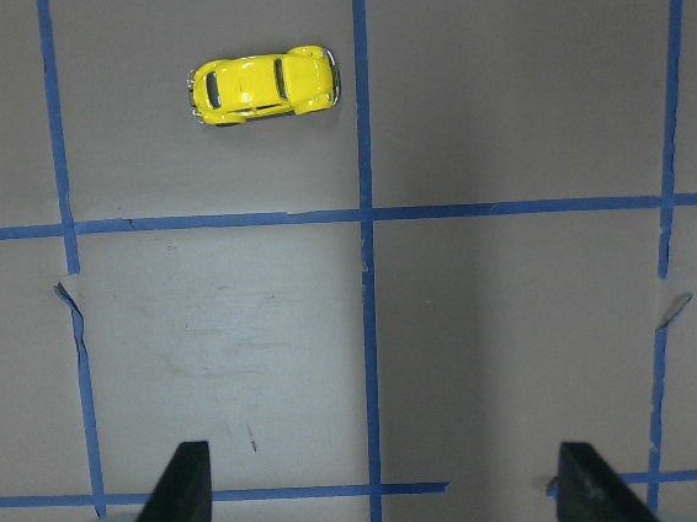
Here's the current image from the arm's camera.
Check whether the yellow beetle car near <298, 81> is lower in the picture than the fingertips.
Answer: no
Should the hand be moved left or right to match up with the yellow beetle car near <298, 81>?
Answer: left
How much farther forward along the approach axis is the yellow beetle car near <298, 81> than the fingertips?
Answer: 10.9 inches
